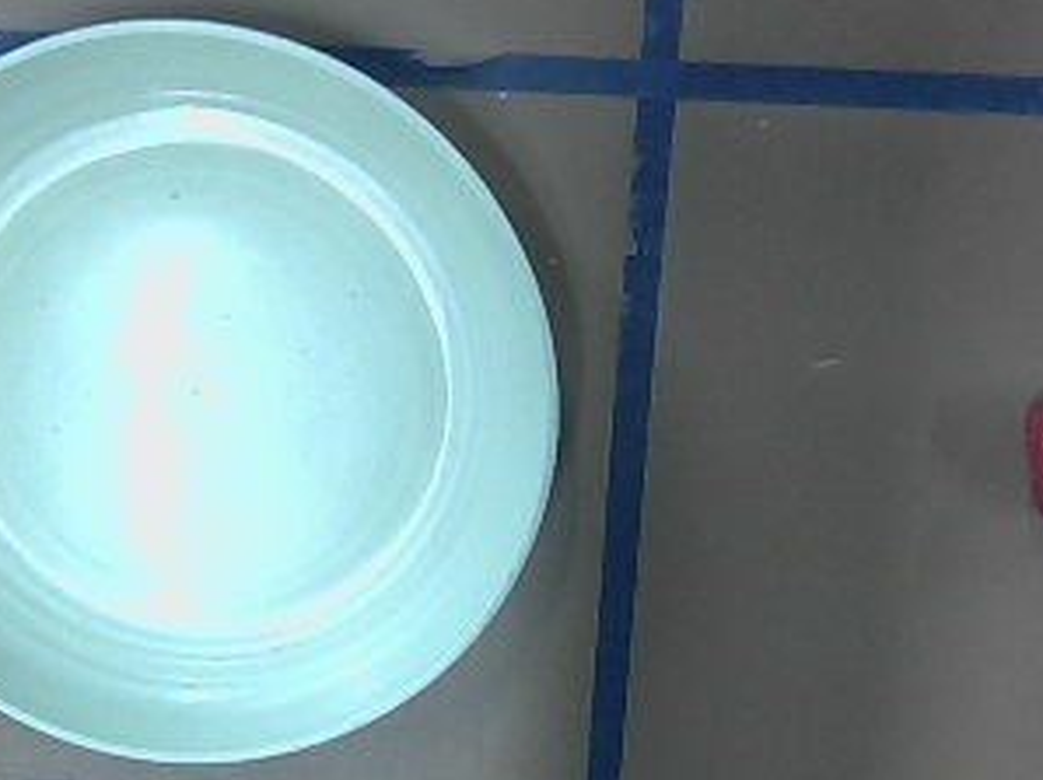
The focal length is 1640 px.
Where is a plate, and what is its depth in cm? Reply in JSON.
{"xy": [183, 379], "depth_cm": 43.8}
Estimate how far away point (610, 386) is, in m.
0.444
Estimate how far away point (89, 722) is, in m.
0.441
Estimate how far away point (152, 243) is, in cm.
43.0
